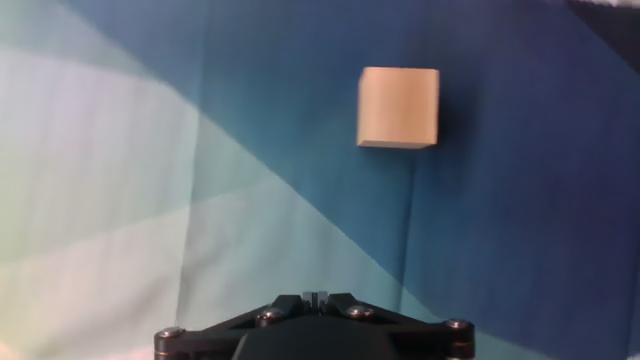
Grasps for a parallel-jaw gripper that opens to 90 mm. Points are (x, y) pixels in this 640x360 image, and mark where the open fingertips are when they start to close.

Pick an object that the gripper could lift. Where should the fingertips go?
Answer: [[349, 110], [440, 112]]

